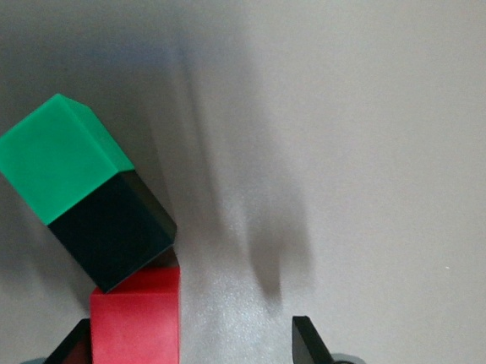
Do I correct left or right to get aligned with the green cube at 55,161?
left
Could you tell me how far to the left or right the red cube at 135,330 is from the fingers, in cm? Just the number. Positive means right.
-2.2
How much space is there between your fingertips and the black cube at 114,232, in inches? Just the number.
2.8
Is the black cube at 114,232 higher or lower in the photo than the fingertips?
higher
